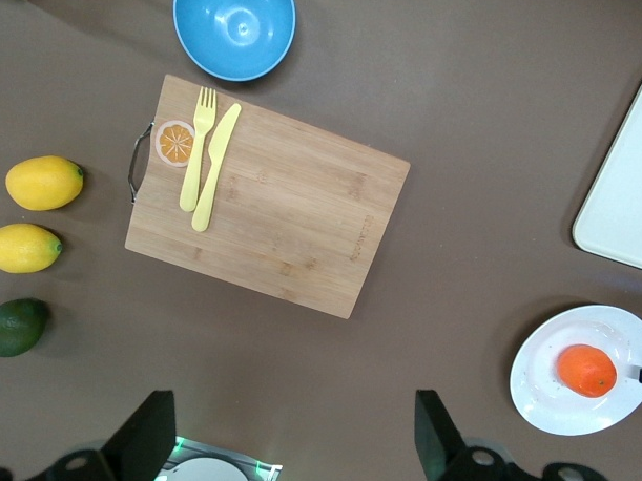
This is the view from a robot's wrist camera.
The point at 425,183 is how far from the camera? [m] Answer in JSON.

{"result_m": 0.554}

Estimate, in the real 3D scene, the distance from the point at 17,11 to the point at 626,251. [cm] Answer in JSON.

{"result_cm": 86.3}

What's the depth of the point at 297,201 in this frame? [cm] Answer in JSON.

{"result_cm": 54.2}

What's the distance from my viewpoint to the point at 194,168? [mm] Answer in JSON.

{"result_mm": 522}

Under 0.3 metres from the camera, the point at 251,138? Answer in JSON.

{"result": false}

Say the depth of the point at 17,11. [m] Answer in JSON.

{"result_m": 0.487}

